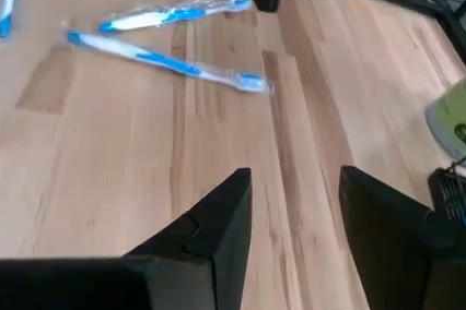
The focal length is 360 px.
Work out how far the gripper fingertips are from the blue-and-white toothbrush at (3,24). No need to be exact.
12 inches.

